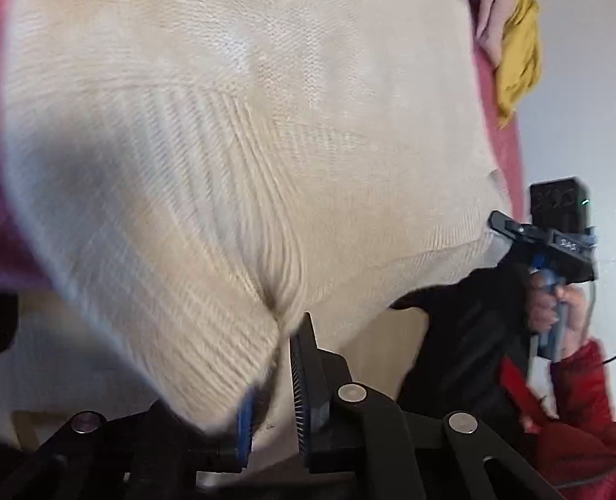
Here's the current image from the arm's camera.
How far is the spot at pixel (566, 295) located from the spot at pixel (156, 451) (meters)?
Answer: 0.373 meters.
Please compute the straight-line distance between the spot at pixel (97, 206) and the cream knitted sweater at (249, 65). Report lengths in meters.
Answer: 0.079 meters.
